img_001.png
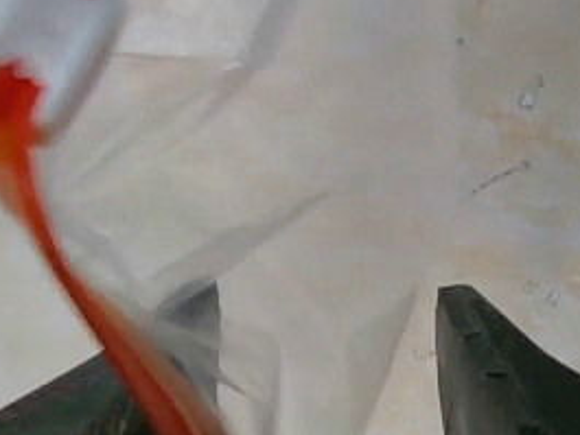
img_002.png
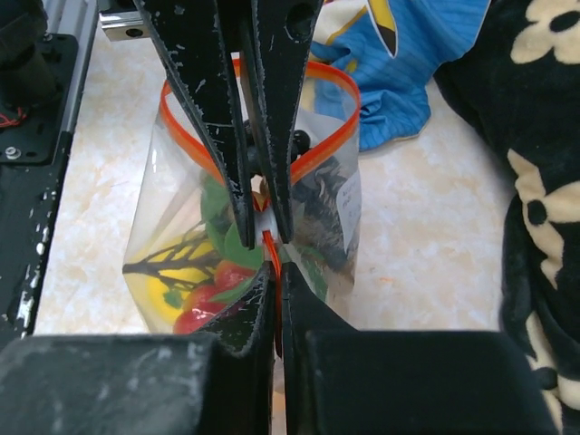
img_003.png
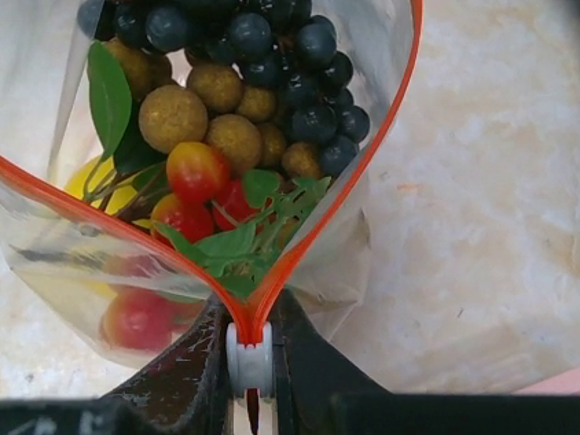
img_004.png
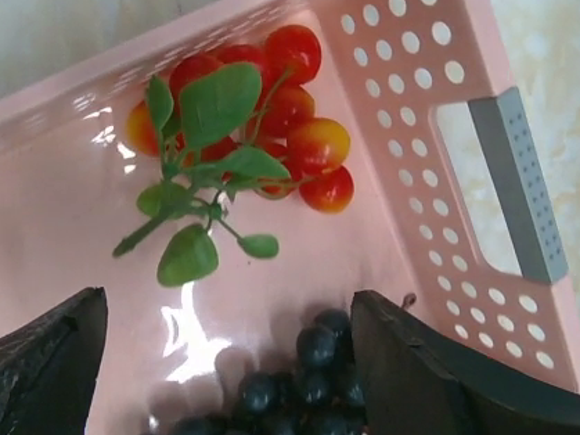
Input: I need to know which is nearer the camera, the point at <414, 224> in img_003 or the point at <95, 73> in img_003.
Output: point at <95, 73> in img_003
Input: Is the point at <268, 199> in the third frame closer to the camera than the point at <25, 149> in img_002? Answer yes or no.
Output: yes
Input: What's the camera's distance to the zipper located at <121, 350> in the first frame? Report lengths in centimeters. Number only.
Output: 10.9
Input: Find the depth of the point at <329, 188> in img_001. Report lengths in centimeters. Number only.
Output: 26.3
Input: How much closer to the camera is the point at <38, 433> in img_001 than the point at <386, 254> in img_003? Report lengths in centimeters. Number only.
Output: 27.9
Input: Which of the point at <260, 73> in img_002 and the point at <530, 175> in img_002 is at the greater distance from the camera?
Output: point at <530, 175> in img_002
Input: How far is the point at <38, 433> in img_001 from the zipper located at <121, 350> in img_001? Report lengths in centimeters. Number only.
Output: 2.5
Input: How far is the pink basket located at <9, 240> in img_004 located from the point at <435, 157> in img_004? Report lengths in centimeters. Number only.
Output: 17.6
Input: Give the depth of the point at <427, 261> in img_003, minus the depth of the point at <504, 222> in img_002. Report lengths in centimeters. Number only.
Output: -7.4
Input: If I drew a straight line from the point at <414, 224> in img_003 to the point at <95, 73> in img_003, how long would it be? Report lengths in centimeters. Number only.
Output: 23.5
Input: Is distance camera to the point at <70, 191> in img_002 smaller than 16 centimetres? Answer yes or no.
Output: no
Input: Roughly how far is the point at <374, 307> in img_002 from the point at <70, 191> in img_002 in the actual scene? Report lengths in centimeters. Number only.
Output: 35.4
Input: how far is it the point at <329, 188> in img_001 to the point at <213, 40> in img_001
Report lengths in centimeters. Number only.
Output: 6.1
